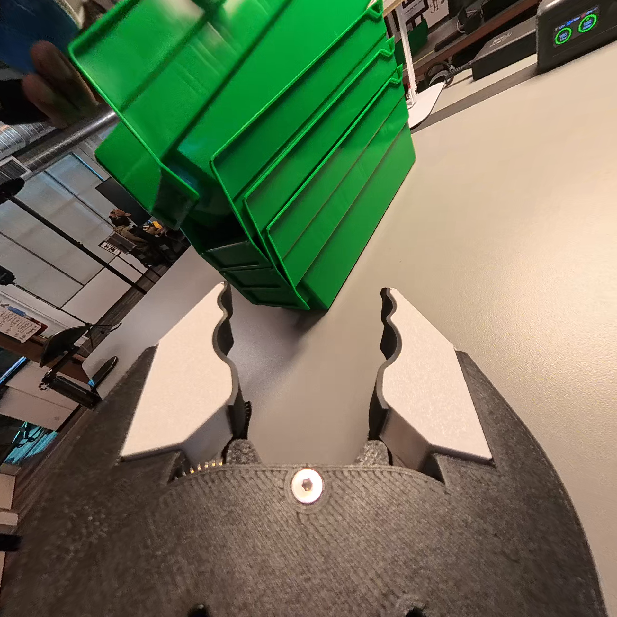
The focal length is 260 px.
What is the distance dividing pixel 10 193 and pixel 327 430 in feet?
12.902

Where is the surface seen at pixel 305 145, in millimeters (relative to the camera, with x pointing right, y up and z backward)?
(-3, 125, -198)

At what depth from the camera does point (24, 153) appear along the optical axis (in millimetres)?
4606

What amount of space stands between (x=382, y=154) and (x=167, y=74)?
0.688ft

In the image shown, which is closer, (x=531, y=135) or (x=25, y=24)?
(x=25, y=24)

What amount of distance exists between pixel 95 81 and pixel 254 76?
0.089 m

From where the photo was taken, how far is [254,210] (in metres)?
0.176

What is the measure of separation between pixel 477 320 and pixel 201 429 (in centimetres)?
16.8

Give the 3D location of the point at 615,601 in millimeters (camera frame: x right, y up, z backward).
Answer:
(97, -92, -82)

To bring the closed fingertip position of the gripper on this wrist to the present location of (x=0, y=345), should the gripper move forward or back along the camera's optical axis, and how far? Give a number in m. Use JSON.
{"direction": "forward", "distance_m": 1.869}

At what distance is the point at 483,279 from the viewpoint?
0.592 ft

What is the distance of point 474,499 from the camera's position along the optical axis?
0.053 metres

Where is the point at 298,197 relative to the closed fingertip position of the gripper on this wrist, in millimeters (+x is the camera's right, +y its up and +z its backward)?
(-6, 72, -49)

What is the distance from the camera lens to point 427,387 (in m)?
0.076

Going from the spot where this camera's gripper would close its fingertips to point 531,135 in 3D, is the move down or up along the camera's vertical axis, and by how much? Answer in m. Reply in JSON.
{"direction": "up", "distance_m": 0.152}

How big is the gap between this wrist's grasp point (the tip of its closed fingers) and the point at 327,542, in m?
0.122

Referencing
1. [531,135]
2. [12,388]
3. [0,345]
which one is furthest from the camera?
[12,388]

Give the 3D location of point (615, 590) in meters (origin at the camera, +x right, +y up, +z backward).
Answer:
(0.098, -0.090, -0.083)

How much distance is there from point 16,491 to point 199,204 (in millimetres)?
4224

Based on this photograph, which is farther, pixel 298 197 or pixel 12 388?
pixel 12 388

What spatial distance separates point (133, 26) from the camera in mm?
134

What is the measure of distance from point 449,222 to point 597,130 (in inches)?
4.84

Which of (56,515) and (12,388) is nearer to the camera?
(56,515)

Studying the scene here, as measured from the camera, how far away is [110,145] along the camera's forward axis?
0.708ft

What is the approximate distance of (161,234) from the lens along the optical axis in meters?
3.752

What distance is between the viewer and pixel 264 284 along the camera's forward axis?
0.236m

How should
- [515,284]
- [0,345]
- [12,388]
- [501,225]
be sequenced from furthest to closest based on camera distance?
[12,388]
[0,345]
[501,225]
[515,284]
